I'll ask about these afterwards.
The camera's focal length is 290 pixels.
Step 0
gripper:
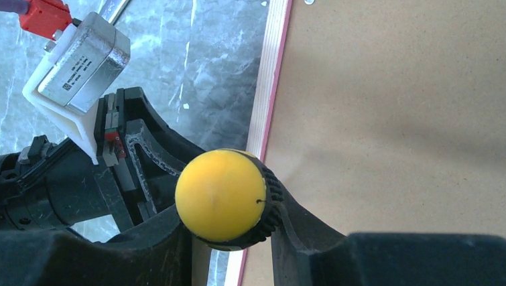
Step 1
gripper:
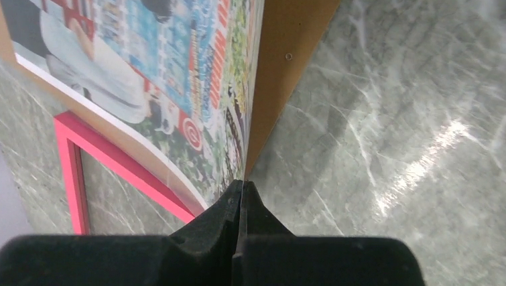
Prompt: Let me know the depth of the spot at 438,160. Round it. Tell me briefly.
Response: It's about 18 centimeters away.

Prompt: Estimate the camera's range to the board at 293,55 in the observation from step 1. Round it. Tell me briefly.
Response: I'd estimate 19 centimeters.

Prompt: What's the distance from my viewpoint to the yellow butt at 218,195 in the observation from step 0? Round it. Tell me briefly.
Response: Close to 8 centimeters.

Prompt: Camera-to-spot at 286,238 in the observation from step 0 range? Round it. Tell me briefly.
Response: Looks like 8 centimeters.

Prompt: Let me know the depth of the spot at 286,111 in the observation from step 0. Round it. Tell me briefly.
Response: 24 centimeters or so.

